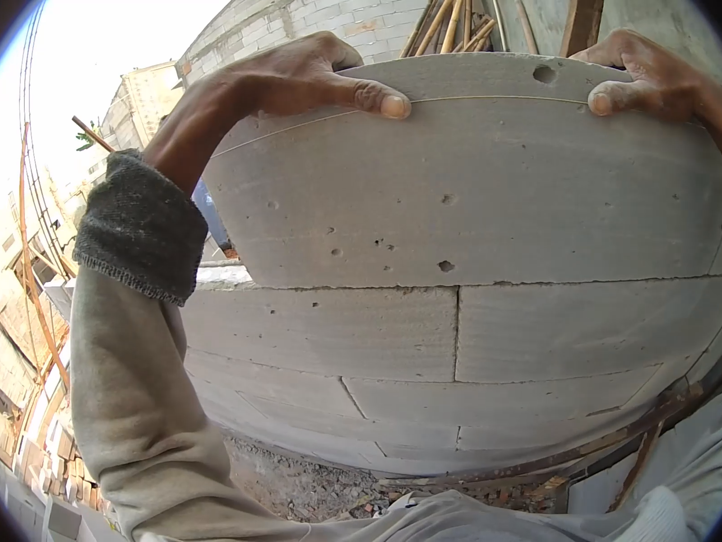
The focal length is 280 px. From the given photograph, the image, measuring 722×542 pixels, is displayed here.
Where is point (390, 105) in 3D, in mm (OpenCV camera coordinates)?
(18, -103, 151)

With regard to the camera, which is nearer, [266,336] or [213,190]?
[213,190]

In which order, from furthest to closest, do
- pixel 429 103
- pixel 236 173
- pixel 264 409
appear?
pixel 264 409, pixel 236 173, pixel 429 103

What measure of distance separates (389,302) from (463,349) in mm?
121

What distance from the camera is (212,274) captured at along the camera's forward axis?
39.8 cm

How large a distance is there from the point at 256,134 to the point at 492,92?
183mm

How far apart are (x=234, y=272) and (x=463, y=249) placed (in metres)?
0.32

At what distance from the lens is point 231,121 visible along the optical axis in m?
0.16

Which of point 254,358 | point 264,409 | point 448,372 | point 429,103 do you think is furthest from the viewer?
point 264,409

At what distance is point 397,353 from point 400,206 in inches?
8.39

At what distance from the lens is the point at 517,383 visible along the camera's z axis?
34.7 cm

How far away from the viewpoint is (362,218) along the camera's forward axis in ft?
0.76

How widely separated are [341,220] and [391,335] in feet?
0.54

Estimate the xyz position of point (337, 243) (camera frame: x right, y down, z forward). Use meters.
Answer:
(-0.022, -0.025, 0.254)

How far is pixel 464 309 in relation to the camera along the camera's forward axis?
10.87 inches

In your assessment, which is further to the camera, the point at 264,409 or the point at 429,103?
the point at 264,409

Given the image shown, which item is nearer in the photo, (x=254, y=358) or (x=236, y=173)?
(x=236, y=173)

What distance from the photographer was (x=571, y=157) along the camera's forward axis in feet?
0.49

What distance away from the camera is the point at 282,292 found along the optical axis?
329 mm

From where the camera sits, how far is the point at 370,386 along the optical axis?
0.44 meters

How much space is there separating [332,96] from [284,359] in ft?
1.34

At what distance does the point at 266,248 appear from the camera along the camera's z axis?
28.0 cm

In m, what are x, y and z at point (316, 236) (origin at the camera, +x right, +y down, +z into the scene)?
(-0.041, -0.032, 0.254)
